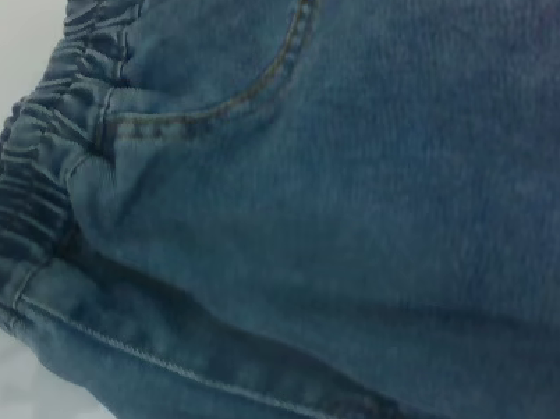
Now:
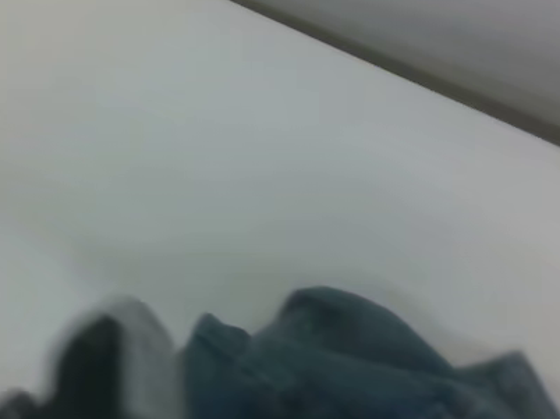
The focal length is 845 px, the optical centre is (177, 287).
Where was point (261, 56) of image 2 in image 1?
out of view
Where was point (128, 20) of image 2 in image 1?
out of view
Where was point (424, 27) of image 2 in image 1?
out of view
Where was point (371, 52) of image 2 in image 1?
out of view
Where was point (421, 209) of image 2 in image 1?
out of view
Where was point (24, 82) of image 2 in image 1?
out of view
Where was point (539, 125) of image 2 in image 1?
out of view
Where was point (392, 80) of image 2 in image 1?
out of view
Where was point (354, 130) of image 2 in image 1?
out of view
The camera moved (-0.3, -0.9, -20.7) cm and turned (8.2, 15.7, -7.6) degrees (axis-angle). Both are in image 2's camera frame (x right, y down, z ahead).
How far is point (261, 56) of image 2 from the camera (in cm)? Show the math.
Match in image 1: out of view, so can't triangulate
Depth: about 54.5 cm
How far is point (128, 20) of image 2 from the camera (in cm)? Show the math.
Match in image 1: out of view, so can't triangulate
Depth: about 60.0 cm
